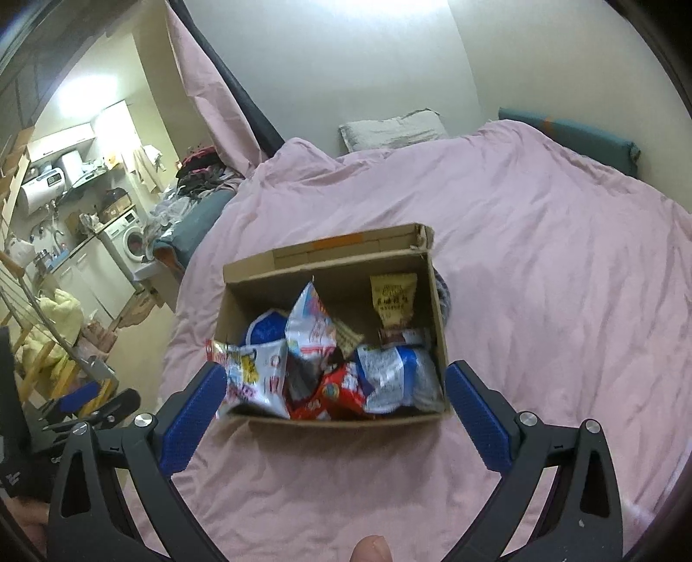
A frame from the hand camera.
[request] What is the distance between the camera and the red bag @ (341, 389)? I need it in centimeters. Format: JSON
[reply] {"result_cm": 26.9}
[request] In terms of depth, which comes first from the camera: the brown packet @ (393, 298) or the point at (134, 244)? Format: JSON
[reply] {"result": "brown packet @ (393, 298)"}
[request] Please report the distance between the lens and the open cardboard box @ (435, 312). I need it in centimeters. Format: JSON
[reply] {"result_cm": 26.5}
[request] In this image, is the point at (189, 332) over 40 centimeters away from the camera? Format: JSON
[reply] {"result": true}
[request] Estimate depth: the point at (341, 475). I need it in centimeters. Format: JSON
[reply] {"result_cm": 24.7}
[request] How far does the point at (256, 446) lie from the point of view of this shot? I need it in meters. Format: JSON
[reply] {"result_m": 0.298}
